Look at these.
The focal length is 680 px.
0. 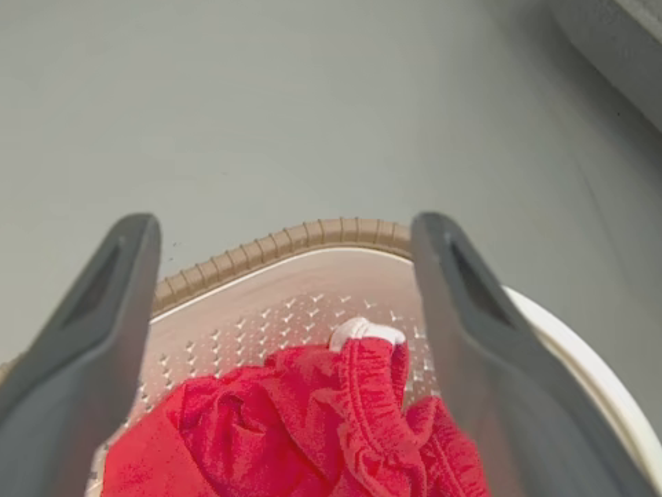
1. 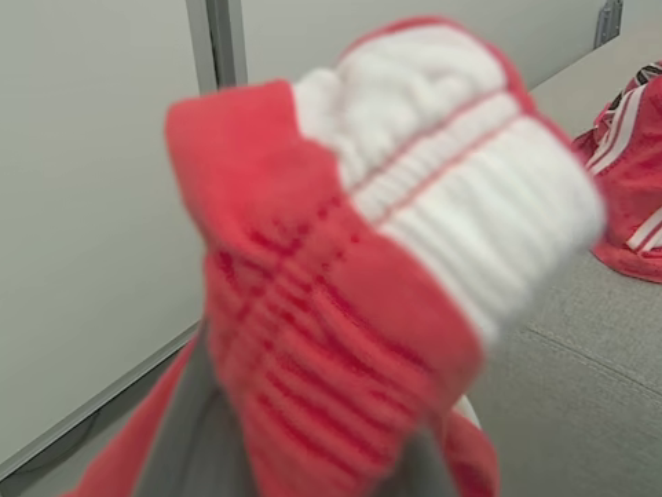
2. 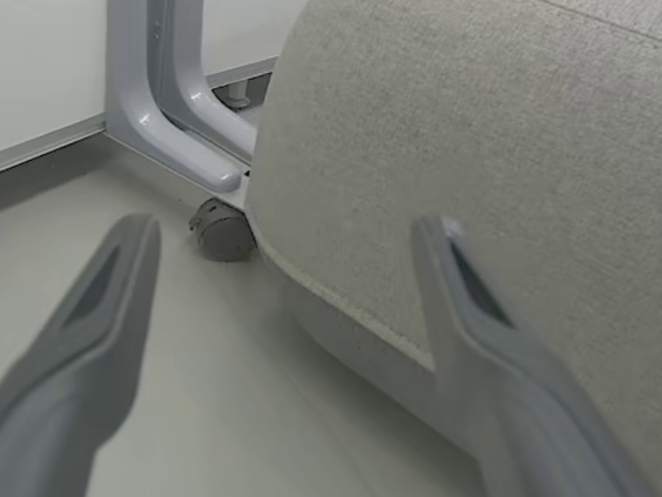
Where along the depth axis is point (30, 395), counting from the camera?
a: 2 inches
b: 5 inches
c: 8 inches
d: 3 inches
d
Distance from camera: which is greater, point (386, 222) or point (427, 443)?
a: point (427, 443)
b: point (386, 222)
a
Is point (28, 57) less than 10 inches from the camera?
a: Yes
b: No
b
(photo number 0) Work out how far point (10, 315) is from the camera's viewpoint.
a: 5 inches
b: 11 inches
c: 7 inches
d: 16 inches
d
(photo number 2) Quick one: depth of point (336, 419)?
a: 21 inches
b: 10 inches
a
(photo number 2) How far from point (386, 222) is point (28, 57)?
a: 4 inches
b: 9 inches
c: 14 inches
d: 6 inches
c
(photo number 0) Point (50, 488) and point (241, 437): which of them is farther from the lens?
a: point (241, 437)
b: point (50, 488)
a
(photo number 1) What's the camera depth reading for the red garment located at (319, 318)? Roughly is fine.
2 inches
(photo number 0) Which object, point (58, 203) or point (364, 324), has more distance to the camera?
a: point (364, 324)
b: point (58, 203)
b
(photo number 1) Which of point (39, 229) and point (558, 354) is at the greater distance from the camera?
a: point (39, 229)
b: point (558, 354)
a
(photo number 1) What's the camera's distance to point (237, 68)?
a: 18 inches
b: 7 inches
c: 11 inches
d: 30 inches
d
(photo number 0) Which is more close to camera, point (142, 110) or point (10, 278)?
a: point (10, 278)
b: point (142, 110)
a
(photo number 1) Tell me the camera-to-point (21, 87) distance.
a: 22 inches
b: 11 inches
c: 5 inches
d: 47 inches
a
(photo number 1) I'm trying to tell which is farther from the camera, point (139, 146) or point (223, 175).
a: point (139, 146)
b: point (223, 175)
a
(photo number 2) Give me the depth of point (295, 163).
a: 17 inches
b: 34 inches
a
